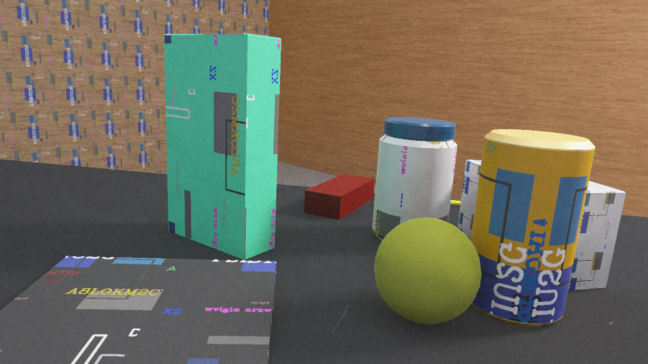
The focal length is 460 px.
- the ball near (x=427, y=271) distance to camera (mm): 266
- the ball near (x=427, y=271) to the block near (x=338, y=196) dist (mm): 237
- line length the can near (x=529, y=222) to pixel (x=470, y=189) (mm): 160
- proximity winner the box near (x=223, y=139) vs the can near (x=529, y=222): can
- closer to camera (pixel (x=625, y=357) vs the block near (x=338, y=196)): pixel (x=625, y=357)
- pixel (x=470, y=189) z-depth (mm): 441
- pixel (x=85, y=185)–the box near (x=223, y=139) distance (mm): 306
